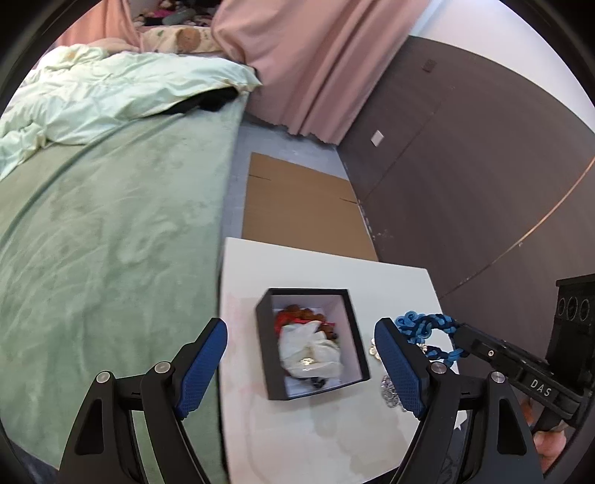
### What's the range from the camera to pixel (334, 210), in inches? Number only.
47.6

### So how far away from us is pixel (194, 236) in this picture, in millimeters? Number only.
295

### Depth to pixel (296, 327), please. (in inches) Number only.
9.7

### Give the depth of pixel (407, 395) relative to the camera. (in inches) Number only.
2.8

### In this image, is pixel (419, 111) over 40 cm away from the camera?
Yes

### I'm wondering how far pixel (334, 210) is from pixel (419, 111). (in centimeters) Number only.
74.5

